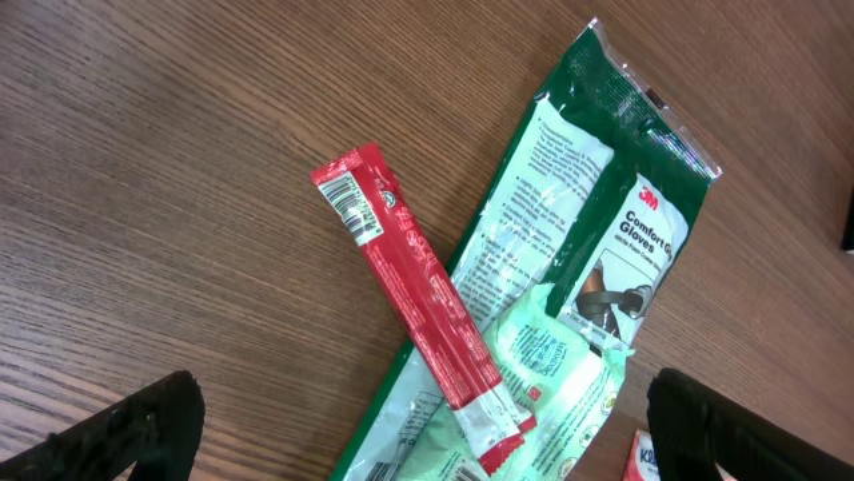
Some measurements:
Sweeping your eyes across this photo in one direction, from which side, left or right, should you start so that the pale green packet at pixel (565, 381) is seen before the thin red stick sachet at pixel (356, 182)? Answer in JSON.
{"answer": "right"}
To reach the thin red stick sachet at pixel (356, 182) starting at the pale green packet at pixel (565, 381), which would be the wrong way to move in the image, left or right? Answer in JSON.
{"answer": "right"}
